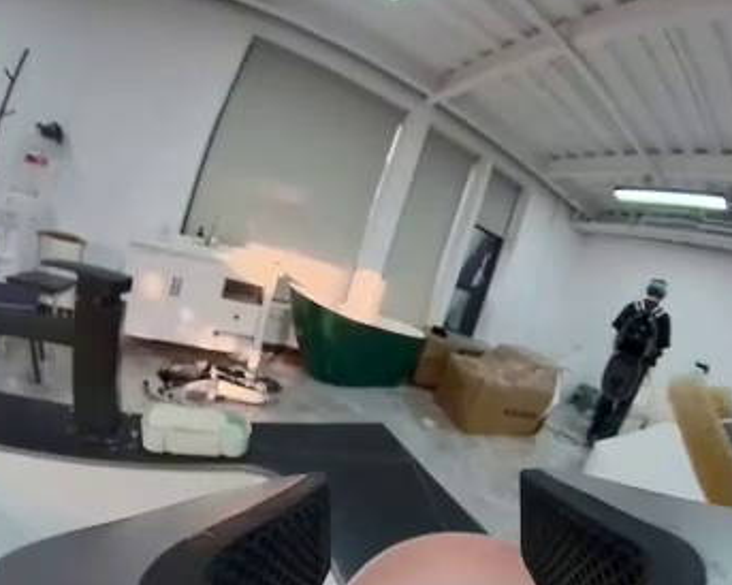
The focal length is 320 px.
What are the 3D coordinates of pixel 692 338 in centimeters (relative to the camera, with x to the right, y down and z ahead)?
(377.9, 48.4, 260.5)

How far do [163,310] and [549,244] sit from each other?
14.330 feet

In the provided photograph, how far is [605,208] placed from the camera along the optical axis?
388.2cm

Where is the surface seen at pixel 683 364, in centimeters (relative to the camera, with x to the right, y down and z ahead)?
(368.5, 79.9, 263.1)

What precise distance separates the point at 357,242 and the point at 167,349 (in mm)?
1840

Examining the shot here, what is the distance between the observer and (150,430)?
30.4 cm

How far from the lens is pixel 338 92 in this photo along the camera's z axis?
276.0 cm

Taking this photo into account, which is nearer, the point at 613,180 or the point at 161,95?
the point at 161,95

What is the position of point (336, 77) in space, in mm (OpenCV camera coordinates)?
(-326, -1947, 2717)

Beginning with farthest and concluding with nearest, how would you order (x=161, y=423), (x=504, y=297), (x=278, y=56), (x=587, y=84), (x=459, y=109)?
(x=504, y=297), (x=459, y=109), (x=278, y=56), (x=587, y=84), (x=161, y=423)

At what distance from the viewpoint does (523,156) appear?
10.695ft

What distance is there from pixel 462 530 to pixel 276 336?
8.723 feet

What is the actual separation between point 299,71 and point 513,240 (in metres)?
3.000

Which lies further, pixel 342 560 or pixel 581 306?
pixel 581 306

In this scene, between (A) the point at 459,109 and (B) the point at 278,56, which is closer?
(B) the point at 278,56

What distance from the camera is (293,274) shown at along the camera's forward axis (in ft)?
9.521

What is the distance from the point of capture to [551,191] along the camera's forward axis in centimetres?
382.8

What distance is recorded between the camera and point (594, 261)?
398.0cm

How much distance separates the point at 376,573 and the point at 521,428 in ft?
8.400

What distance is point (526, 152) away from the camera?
3265 millimetres

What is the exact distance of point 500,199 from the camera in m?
3.735

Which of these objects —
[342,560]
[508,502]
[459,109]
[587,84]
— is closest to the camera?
[342,560]

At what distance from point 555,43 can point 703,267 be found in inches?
129.86
